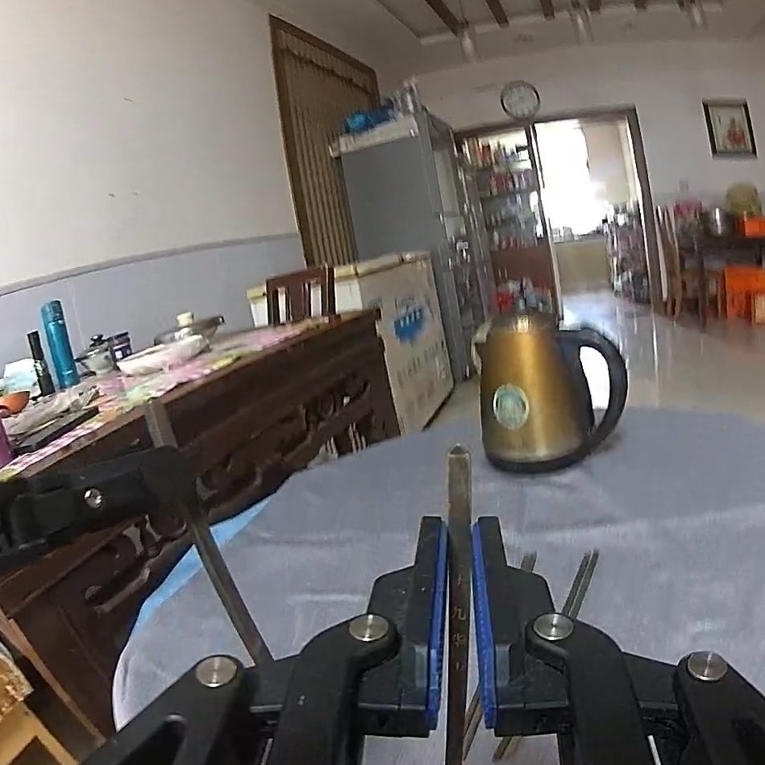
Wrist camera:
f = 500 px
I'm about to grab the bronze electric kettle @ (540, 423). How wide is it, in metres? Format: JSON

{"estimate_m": 0.193}

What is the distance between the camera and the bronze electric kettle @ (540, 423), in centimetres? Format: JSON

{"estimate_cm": 63.2}

